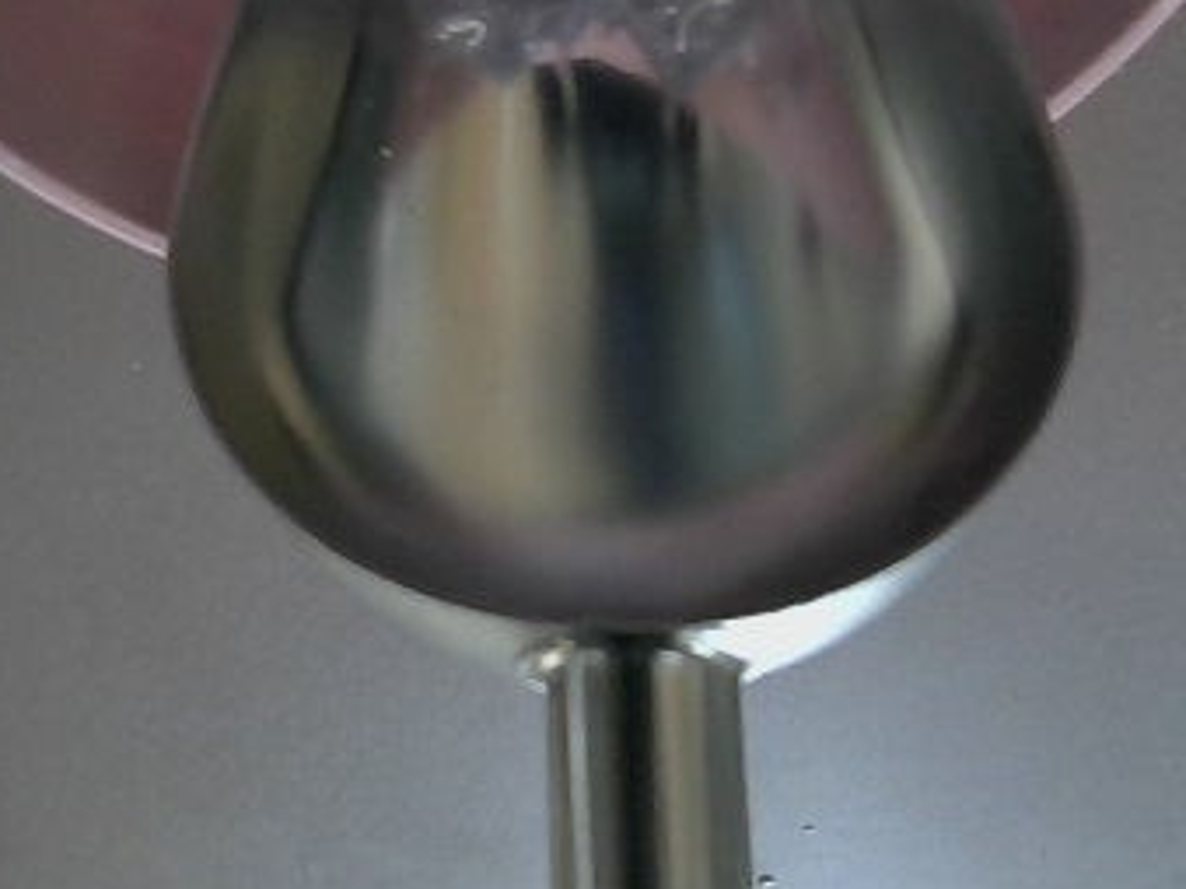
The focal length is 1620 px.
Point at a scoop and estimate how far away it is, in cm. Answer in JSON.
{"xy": [627, 239], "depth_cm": 14.5}
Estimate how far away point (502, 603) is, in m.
0.14
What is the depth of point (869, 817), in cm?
43.9
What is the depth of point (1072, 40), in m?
0.22
